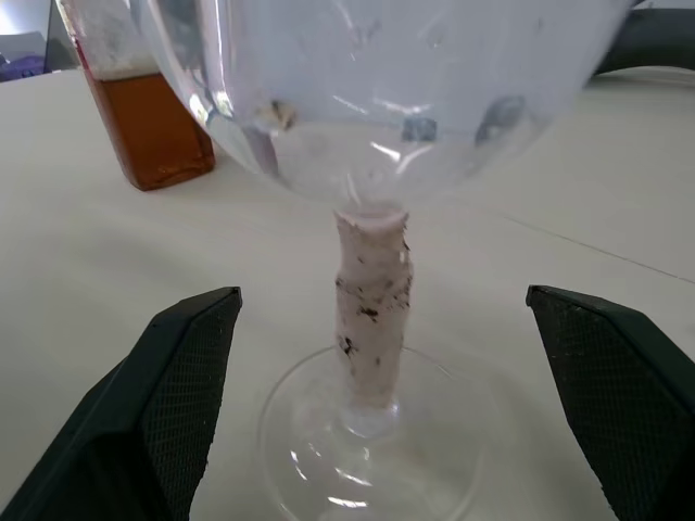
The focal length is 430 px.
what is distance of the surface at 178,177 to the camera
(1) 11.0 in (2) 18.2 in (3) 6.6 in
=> 1
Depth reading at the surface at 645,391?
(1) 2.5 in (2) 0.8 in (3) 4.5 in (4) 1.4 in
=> 1
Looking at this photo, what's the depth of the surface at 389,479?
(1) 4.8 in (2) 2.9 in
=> 1
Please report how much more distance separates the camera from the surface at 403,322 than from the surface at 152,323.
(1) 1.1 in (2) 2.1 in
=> 1
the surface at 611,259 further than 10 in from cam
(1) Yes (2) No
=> 2
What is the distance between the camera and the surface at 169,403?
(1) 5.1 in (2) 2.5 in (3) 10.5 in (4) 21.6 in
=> 2
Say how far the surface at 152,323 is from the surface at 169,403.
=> 0.7 in
